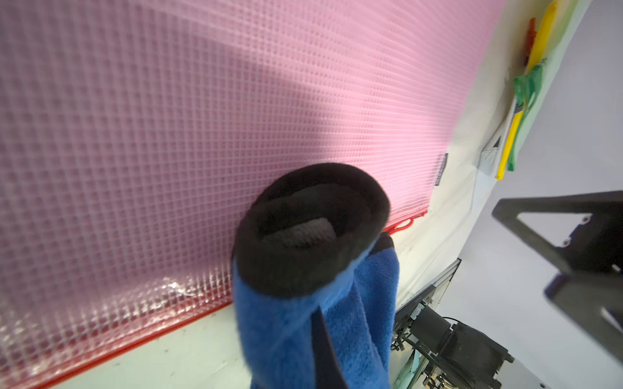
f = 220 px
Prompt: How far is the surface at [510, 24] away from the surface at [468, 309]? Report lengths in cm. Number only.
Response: 80.3

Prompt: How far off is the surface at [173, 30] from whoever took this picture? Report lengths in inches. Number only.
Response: 2.5

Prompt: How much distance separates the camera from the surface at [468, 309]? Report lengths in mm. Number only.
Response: 726

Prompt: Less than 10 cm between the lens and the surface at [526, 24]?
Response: no

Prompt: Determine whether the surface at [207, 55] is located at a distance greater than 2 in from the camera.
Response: yes

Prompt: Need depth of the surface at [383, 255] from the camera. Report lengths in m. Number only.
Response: 0.157

